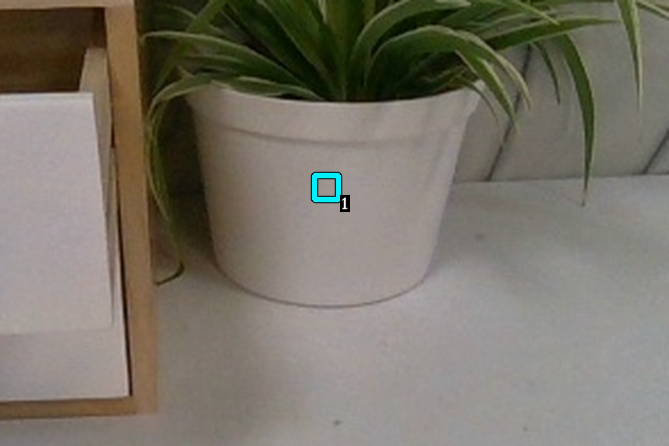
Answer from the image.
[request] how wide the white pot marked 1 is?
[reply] 13.9 cm
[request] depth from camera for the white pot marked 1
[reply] 47.9 cm
